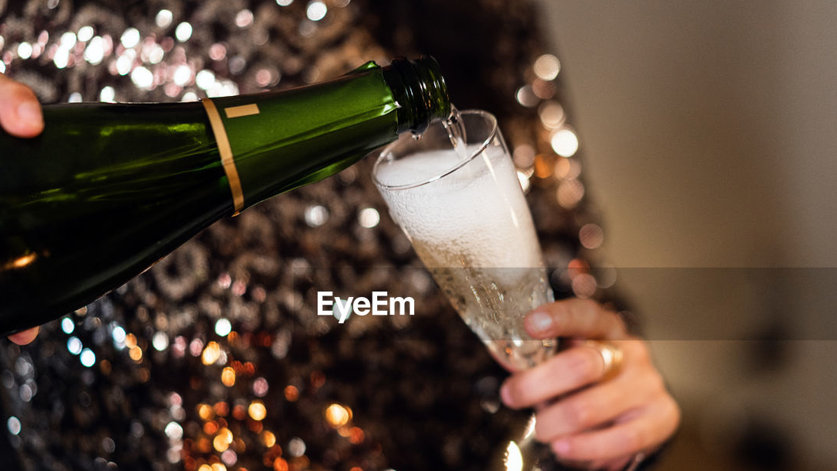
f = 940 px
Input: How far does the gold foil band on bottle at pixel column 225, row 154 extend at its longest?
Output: around 4.7 cm
